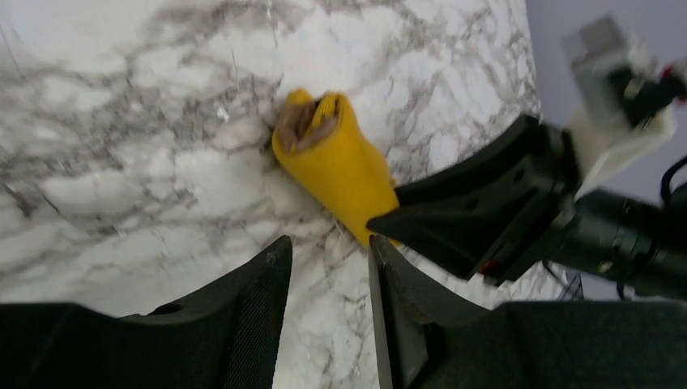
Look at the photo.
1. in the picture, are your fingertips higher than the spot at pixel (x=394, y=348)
Yes.
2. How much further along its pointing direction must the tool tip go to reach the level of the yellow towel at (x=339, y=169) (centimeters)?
About 6.7 cm along the axis.
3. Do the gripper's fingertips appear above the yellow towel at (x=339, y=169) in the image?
No.
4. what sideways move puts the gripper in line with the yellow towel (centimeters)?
Roughly 0.4 cm right.
